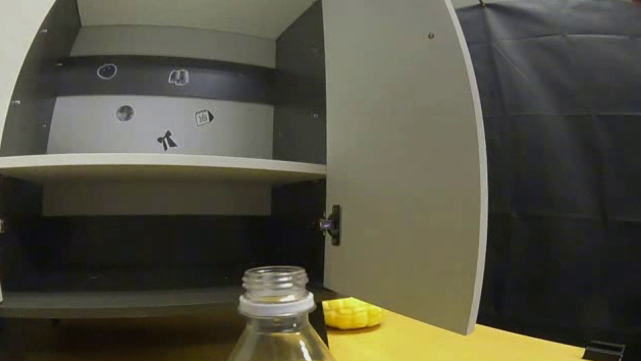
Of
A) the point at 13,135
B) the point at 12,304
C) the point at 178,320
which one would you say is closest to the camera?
the point at 12,304

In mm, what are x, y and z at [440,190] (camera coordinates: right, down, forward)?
(118, 7, 307)

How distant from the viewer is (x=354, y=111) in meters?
0.441

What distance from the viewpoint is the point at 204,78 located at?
686mm

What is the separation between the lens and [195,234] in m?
0.607

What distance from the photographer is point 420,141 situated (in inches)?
13.24

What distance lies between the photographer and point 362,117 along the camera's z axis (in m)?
0.425

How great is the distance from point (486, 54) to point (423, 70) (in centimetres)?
108.8

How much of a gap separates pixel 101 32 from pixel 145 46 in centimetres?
13.0

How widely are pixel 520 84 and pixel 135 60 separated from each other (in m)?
1.228

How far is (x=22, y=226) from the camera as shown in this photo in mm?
351

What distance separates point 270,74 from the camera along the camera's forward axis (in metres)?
0.773

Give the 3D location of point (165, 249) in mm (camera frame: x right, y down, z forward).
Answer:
(-303, 145, 572)

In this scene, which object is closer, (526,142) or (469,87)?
(469,87)

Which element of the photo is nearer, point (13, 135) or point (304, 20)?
point (13, 135)

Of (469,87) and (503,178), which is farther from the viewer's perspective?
(503,178)

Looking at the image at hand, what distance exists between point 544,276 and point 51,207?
4.573ft

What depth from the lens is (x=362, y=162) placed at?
0.416 meters

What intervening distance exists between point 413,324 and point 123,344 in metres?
0.546

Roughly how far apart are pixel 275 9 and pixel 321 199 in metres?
0.518

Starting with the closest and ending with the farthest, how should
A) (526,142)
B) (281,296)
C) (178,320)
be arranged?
(281,296) → (178,320) → (526,142)

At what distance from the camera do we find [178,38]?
0.666m

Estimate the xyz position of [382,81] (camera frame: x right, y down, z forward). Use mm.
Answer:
(80, -145, 394)
